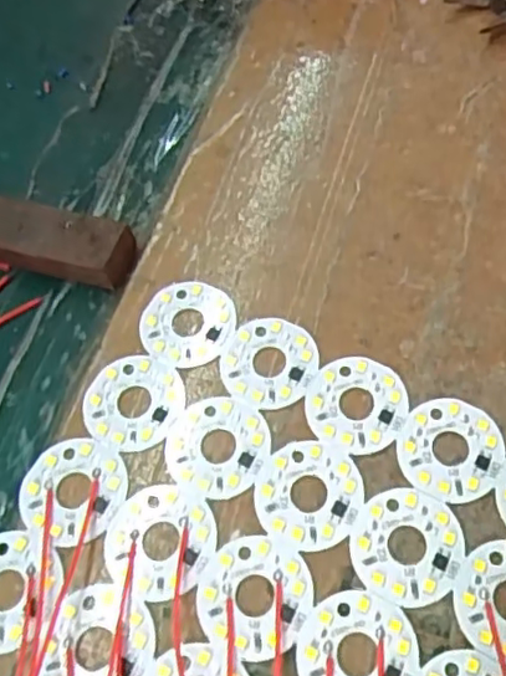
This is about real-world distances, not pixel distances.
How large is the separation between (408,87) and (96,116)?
4.95 inches

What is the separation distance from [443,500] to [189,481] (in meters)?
0.073

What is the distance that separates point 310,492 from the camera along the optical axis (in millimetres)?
216

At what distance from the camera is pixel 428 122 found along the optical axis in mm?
275

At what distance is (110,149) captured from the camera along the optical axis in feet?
0.951

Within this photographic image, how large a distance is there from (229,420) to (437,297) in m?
0.079

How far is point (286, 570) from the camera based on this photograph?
207mm

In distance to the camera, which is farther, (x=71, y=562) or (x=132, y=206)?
(x=132, y=206)

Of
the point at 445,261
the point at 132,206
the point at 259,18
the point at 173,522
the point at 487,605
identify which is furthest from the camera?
the point at 259,18

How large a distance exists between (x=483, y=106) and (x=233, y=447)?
0.163 meters

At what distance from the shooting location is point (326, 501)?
21.4cm

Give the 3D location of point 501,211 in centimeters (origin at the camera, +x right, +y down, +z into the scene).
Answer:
(8.8, -4.4, 25.2)

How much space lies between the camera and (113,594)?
210mm

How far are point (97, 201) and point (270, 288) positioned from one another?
79mm

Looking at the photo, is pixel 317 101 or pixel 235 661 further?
pixel 317 101

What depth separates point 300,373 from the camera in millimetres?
233

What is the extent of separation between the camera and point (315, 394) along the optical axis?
0.753ft

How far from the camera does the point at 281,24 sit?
306 millimetres

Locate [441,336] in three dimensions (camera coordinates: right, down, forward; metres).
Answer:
(0.061, -0.001, 0.234)

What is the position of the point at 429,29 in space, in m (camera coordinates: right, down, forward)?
(0.074, -0.129, 0.297)

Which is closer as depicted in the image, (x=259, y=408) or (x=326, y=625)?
(x=326, y=625)

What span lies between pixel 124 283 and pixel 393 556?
0.126 meters

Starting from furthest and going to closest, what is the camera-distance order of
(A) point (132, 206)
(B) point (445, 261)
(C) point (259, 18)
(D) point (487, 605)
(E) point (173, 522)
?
(C) point (259, 18), (A) point (132, 206), (B) point (445, 261), (E) point (173, 522), (D) point (487, 605)
